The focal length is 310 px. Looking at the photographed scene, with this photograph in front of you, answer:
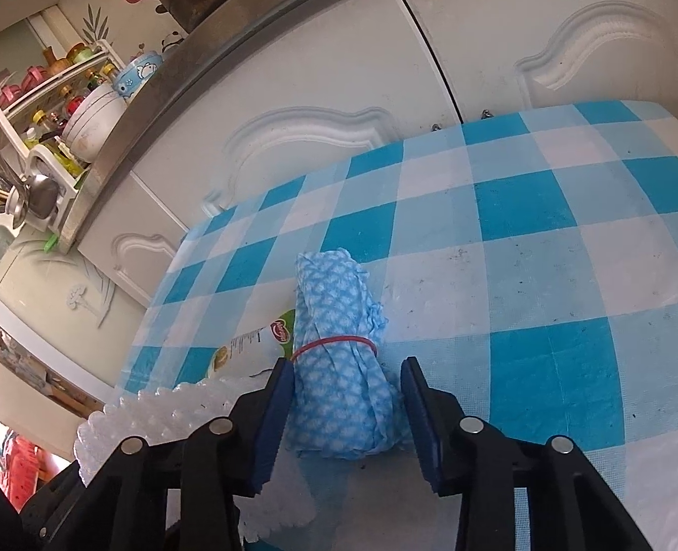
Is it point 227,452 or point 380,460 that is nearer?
point 227,452

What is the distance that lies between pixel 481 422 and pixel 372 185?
21.6 cm

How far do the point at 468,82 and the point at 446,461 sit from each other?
0.297 metres

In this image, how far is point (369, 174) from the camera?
27.0 centimetres

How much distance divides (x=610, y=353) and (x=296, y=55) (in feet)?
1.059

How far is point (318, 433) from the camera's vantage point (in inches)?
4.11

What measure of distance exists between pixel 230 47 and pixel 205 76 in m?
0.053

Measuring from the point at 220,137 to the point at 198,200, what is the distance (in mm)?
117

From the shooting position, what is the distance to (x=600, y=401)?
0.263ft

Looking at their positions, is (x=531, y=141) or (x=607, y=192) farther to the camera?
(x=531, y=141)

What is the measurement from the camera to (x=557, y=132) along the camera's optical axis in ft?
0.598

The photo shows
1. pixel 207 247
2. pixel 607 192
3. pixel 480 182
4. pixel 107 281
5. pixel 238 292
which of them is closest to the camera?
pixel 607 192

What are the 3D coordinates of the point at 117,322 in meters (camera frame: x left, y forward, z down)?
(0.637, 0.720, 0.125)

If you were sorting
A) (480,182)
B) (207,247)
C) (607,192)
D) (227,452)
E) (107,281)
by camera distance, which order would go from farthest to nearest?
(107,281) > (207,247) > (480,182) > (607,192) > (227,452)

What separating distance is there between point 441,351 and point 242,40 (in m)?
0.302

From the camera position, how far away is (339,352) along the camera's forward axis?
0.390 ft

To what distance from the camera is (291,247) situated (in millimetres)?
256

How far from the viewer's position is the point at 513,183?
0.175m

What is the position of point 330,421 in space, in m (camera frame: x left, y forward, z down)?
(0.003, 0.105, 0.053)

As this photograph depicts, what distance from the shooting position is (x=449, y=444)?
6.9 cm

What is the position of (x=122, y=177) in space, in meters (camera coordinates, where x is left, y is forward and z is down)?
(0.340, 0.384, -0.156)

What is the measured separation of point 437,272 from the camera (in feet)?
0.535

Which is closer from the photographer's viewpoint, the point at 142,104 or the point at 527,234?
the point at 527,234
